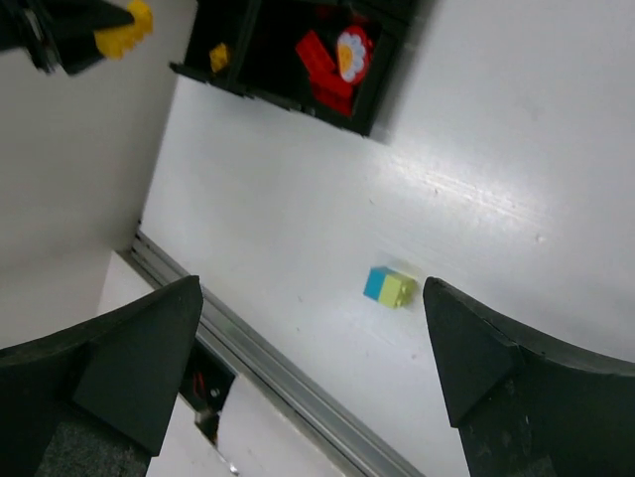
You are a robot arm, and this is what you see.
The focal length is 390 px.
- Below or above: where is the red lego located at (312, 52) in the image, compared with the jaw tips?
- above
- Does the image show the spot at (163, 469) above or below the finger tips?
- below
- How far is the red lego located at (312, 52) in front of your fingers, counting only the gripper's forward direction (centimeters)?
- 39.5 cm
